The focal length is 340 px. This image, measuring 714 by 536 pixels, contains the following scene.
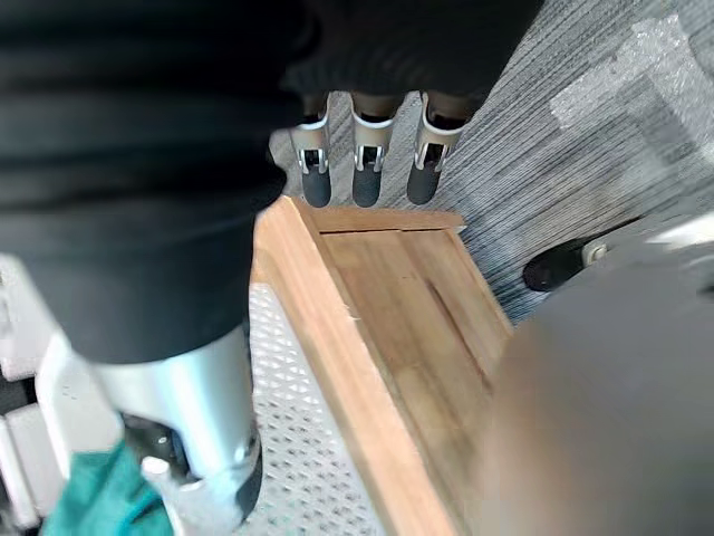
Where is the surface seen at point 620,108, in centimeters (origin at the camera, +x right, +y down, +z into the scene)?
(38.5, -24.3, 47.0)

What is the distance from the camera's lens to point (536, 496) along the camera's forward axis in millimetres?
114

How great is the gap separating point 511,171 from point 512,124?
7.3 cm

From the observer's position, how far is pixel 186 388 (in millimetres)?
64

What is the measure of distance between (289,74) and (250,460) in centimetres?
8.6

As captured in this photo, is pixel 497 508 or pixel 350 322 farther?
pixel 350 322

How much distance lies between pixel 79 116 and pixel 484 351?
0.444m

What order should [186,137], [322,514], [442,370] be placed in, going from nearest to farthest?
[186,137] < [322,514] < [442,370]

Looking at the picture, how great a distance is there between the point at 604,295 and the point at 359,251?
0.672ft

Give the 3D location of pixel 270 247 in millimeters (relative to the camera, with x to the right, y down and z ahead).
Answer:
(-68, -30, 295)

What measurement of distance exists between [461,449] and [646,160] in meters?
0.478

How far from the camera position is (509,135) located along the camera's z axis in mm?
549

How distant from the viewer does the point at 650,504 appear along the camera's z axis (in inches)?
3.54

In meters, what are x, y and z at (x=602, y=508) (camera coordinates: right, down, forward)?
(0.075, 0.067, 0.097)

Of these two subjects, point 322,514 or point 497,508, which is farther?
point 322,514

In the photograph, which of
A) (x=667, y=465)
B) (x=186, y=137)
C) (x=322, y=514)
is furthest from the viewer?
(x=322, y=514)

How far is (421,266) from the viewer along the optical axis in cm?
40.5

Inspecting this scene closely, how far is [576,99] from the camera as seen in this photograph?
1.624 ft

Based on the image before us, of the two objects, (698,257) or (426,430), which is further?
(426,430)

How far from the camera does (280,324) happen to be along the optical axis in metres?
0.284

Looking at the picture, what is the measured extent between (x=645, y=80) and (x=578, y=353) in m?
0.540

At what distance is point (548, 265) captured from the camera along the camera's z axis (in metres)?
0.522

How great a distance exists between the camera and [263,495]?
0.215m
